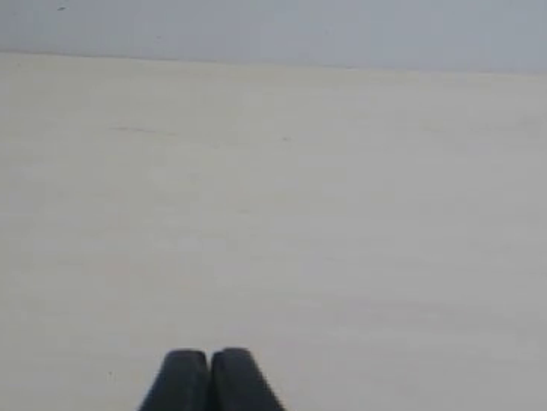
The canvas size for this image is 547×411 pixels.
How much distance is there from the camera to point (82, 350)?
0.369m

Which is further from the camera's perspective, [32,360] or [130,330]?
[130,330]

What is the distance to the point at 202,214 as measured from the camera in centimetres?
48.0

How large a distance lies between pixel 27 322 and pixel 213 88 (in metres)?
0.316

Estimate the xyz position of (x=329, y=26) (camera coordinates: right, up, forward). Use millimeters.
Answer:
(50, 163, 680)

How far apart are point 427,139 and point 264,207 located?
0.565ft

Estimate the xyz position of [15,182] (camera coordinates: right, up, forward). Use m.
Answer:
(-0.173, 0.015, 0.485)

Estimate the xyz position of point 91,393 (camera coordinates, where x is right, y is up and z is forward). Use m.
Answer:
(-0.086, -0.089, 0.346)

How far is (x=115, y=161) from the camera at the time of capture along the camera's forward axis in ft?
1.714

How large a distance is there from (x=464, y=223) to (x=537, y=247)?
0.045 meters

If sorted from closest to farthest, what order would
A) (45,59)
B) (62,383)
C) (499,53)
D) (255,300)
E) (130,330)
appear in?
(62,383)
(130,330)
(255,300)
(45,59)
(499,53)

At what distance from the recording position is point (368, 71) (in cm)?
69.7

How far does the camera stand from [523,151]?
1.961 ft

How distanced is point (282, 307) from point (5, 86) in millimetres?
334

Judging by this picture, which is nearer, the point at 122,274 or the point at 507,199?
the point at 122,274

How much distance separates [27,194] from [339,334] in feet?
0.731

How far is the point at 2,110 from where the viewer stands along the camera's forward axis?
1.860ft

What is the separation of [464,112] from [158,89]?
0.259m

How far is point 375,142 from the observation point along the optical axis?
58.6cm

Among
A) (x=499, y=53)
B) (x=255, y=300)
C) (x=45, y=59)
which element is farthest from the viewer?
(x=499, y=53)

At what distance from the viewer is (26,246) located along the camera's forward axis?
1.415ft

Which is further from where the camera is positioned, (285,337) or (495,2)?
(495,2)

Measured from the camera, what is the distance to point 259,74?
0.671 m
